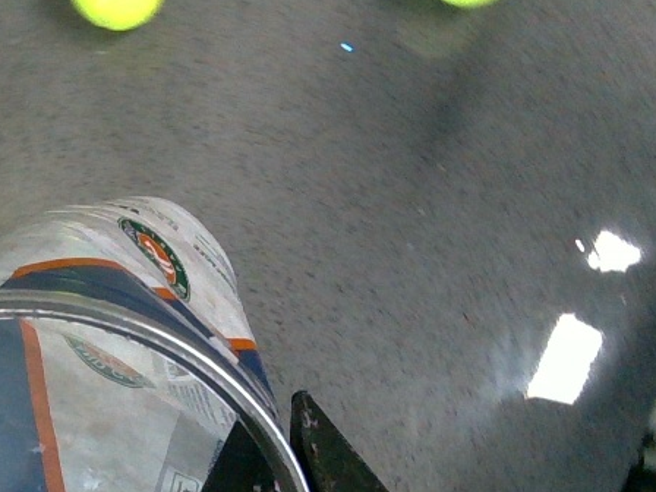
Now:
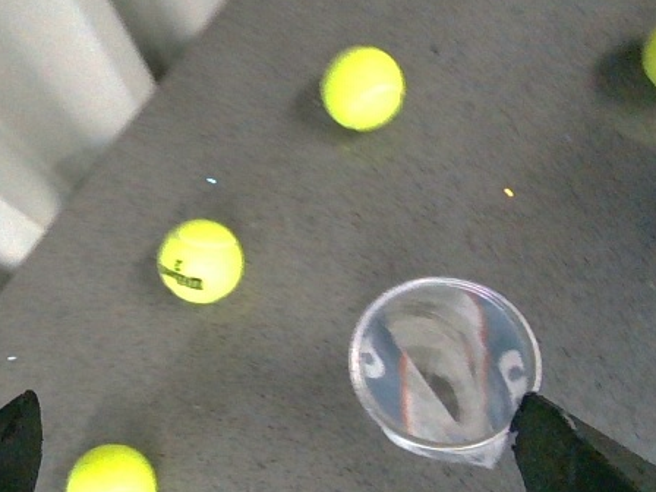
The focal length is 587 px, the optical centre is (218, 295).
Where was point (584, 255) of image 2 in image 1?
[360, 180]
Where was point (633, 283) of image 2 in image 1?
[405, 210]
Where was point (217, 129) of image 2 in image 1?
out of view
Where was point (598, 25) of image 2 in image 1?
out of view
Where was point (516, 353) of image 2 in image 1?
moved
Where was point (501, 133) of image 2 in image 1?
[277, 39]
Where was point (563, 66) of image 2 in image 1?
out of view
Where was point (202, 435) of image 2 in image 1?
out of view
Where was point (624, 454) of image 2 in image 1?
on the gripper
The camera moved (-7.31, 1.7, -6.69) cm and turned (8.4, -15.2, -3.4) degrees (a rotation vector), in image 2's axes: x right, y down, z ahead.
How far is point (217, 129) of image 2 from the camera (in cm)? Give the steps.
Match in image 1: out of view, so can't triangulate
Depth ≈ 57.8 cm
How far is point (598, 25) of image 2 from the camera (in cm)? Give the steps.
Match in image 1: out of view, so can't triangulate
Depth ≈ 51.0 cm
